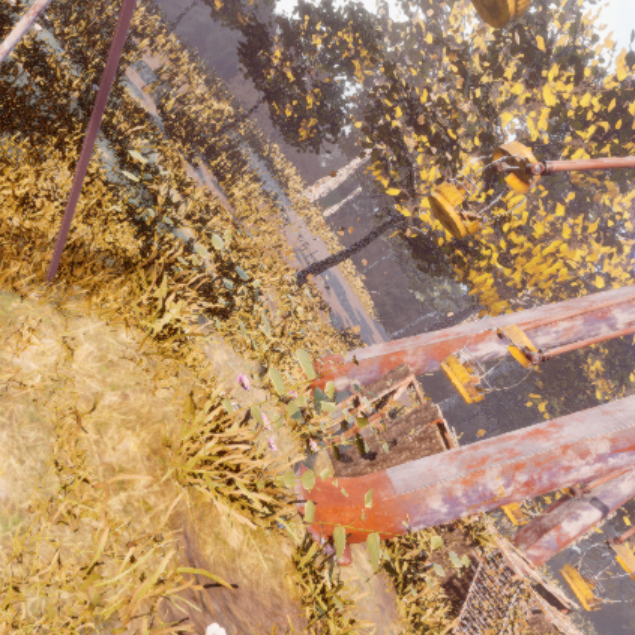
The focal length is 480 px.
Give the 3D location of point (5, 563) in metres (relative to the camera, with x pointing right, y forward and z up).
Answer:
(-2.70, 3.82, -2.13)

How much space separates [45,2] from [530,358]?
14778mm

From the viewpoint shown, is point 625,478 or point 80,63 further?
point 625,478

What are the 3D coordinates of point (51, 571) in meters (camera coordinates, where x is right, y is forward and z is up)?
(-2.53, 4.24, -2.41)

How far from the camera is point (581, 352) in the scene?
50301 millimetres

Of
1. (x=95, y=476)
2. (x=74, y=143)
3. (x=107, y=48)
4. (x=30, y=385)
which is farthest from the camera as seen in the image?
(x=107, y=48)

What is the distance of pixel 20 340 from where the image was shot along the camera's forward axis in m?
6.13

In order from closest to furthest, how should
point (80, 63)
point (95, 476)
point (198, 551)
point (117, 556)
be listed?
point (117, 556) → point (95, 476) → point (198, 551) → point (80, 63)

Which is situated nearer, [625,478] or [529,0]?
[529,0]

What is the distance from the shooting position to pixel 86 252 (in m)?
9.21

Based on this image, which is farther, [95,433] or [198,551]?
[198,551]

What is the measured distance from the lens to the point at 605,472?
42.3 feet

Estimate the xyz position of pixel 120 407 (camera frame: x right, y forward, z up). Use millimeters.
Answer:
(-2977, 6906, -1363)

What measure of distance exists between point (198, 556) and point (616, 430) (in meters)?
10.8

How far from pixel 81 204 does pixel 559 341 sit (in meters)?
17.6

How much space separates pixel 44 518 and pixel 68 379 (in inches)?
84.5

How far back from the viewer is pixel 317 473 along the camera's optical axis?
1391cm

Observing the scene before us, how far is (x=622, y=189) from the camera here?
82.8 feet

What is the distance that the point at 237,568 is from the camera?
8.03 m

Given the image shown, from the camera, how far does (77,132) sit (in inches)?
467

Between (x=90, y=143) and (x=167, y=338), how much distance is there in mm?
3751

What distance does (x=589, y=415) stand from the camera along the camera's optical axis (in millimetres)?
13398

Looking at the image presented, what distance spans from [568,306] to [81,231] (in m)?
17.7
